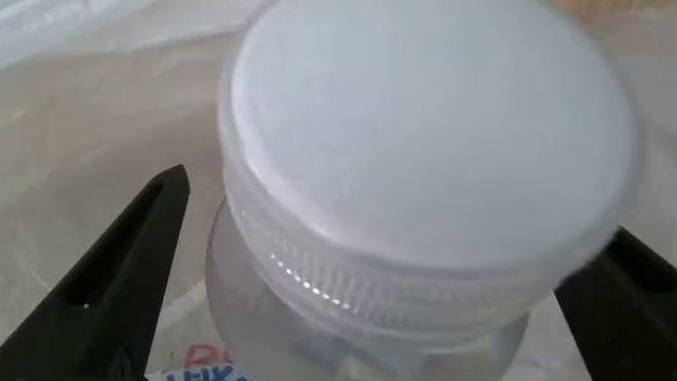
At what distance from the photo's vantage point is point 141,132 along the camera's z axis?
0.272 meters

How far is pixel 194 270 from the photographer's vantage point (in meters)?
0.230

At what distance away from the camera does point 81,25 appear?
0.162 meters

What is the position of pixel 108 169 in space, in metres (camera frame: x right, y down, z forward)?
(-0.148, -0.014, 0.255)

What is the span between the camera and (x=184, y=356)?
0.201 m

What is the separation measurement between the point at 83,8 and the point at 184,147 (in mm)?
118

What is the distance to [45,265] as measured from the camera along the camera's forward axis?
0.222 meters

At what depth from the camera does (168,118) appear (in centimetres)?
27.9

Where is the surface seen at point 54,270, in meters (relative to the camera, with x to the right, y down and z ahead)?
(-0.160, 0.045, 0.220)

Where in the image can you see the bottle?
[342, 312]

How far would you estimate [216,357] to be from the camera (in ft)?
0.664

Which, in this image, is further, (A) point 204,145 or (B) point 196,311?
(A) point 204,145

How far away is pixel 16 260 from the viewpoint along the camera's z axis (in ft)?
0.725

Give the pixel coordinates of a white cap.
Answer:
(430, 123)

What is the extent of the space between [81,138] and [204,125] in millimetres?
82

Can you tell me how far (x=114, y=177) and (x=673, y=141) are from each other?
0.360 m

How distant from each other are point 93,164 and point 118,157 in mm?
16
